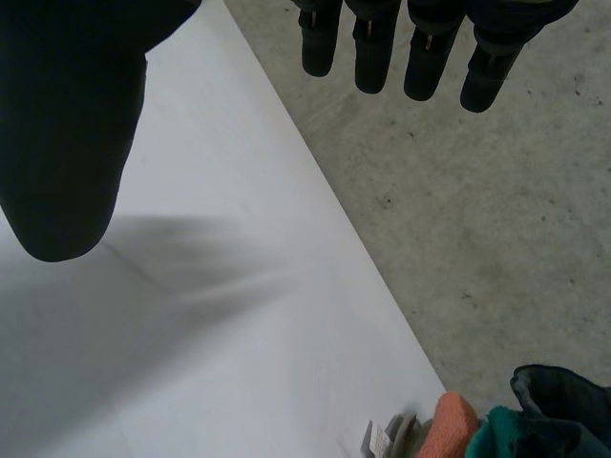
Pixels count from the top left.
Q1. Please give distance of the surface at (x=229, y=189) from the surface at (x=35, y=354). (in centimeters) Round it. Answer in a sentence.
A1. As the crow flies, the surface at (x=229, y=189) to the surface at (x=35, y=354) is 22 cm.

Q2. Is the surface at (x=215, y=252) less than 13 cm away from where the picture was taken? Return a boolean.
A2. false

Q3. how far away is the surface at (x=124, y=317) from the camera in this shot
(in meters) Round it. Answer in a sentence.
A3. In this image, the depth of the surface at (x=124, y=317) is roughly 0.19 m.

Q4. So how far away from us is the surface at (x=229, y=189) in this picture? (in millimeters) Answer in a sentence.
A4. Measured from the camera, the surface at (x=229, y=189) is 349 mm away.

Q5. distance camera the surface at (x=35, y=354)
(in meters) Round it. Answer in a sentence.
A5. The surface at (x=35, y=354) lies at roughly 0.15 m from the camera.

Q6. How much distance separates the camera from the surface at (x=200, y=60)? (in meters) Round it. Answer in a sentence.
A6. The z-distance from the camera to the surface at (x=200, y=60) is 0.46 m.

